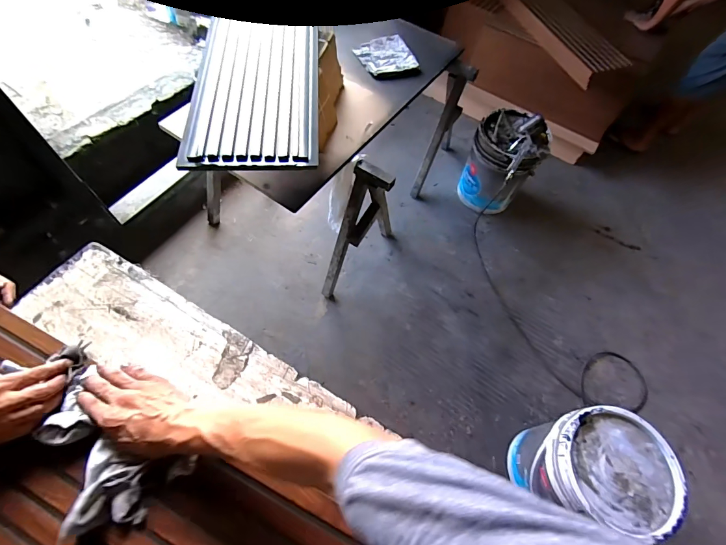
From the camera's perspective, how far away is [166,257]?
1.503 metres

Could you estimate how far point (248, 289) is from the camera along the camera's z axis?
148.6 cm

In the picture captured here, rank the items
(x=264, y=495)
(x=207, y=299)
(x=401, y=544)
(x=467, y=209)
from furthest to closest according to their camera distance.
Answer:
1. (x=467, y=209)
2. (x=207, y=299)
3. (x=264, y=495)
4. (x=401, y=544)

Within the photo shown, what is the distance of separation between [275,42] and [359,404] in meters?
1.181

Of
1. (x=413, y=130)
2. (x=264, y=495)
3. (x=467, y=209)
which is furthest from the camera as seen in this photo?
(x=413, y=130)

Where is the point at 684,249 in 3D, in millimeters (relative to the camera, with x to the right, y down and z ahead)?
(1567, -113, 1772)

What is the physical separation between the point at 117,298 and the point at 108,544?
0.331 meters

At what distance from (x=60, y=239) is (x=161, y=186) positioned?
397mm

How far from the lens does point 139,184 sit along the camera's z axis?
4.742 ft

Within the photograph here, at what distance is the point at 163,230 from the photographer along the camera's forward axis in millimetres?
1508

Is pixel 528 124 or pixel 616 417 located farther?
pixel 528 124

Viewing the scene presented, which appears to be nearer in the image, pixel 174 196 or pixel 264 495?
pixel 264 495

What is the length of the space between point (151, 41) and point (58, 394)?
227.2cm

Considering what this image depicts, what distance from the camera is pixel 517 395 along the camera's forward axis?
1.373 metres

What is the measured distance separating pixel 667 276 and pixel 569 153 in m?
0.767

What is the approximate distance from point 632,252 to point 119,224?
2257 mm

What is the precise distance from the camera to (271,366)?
53.9 cm

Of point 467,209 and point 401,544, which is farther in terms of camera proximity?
point 467,209

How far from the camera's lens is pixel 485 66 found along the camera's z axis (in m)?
1.897

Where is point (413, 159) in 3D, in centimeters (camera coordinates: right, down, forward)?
(25.7, -57.9, 186.2)

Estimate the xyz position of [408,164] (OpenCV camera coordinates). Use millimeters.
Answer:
(230, -546, 1832)

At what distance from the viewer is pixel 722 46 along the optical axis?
1584 millimetres

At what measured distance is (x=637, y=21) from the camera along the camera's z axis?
1.838 m
